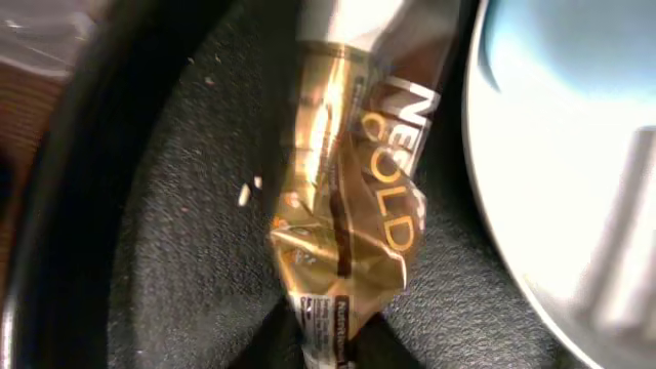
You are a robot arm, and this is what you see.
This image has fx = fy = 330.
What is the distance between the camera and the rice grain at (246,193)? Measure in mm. 109 mm
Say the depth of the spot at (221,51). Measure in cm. 10.8 cm
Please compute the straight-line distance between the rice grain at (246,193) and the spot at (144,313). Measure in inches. 2.0 in
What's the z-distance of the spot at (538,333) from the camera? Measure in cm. 11.6 cm
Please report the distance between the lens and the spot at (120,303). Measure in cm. 10.5 cm
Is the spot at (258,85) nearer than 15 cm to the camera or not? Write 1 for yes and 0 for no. 1
